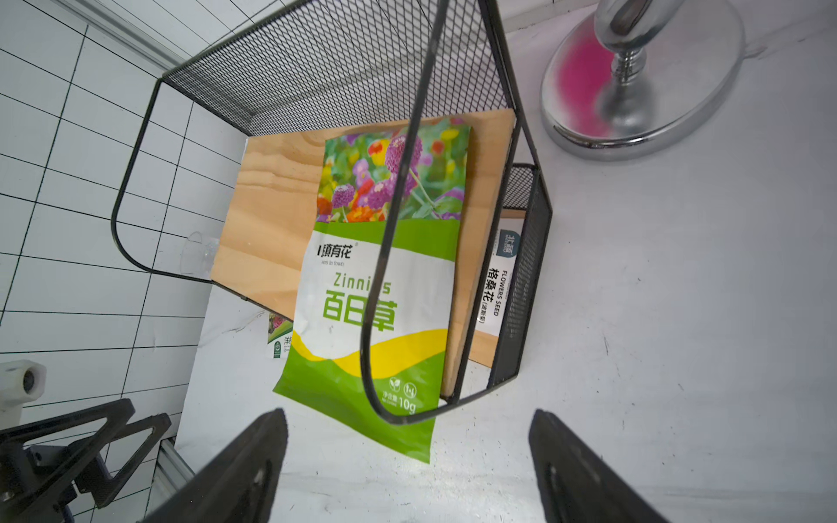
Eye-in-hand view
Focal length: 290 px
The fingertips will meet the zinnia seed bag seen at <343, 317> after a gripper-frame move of 42 mm to the left, 23 mm down and 86 mm forward.
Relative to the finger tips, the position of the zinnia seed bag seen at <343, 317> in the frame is higher.
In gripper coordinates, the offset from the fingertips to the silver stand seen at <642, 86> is 201 mm to the right, 101 mm up and 231 mm forward.
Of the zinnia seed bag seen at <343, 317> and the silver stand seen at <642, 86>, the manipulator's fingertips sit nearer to the zinnia seed bag.
